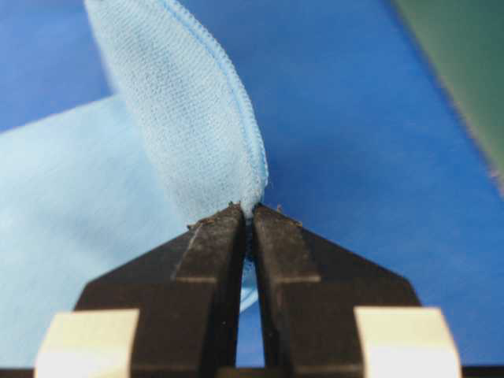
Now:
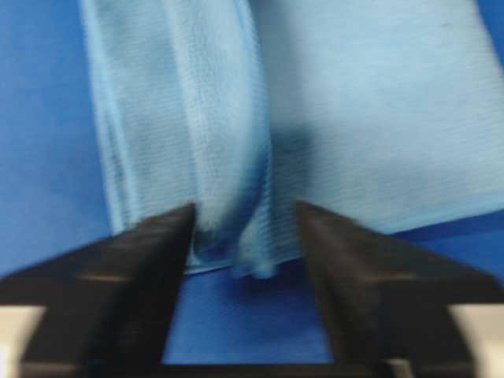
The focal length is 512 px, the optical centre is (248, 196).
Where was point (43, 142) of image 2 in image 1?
out of view
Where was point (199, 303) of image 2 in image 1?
out of view
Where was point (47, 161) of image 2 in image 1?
out of view
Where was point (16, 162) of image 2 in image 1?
out of view
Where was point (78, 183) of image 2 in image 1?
out of view
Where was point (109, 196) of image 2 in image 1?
out of view
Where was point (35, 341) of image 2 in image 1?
on the gripper
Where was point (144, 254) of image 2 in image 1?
on the gripper
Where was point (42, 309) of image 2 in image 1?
on the gripper
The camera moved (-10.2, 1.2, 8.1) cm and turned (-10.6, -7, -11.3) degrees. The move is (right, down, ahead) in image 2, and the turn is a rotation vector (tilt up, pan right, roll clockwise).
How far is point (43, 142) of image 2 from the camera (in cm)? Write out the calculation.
Same point in image 1: out of view, so can't triangulate
Estimated depth ≈ 21.0 cm
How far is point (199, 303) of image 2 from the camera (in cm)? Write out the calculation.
Same point in image 1: out of view, so can't triangulate
Estimated depth ≈ 19.7 cm
